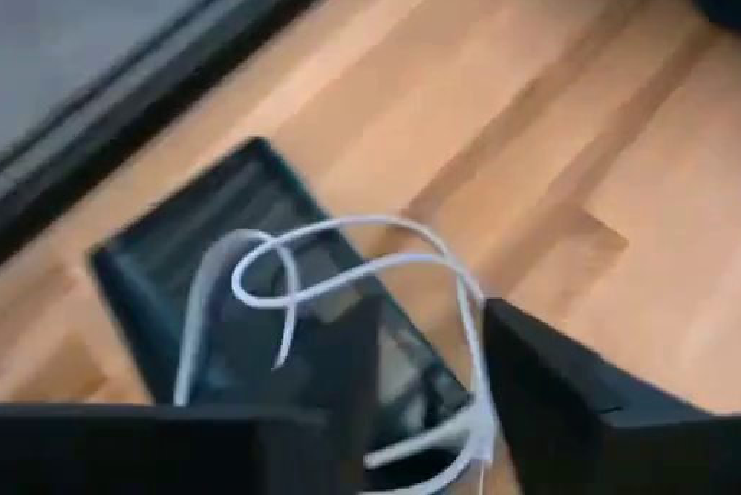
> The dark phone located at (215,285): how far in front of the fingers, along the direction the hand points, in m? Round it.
0.12
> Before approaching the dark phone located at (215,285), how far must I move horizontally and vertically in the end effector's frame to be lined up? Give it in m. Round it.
left 0.10 and down 0.05
